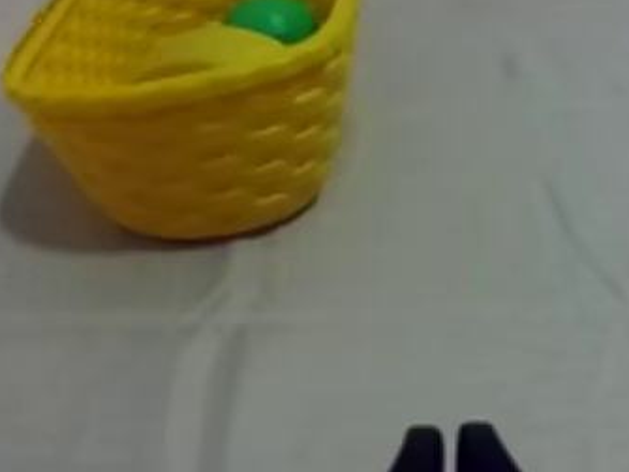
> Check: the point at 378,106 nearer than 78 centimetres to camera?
Yes
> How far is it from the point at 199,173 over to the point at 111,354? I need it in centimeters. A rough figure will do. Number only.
10
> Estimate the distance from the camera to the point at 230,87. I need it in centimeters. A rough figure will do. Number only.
32
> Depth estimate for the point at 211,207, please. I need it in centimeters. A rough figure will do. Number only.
38
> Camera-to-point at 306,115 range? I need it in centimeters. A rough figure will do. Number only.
35
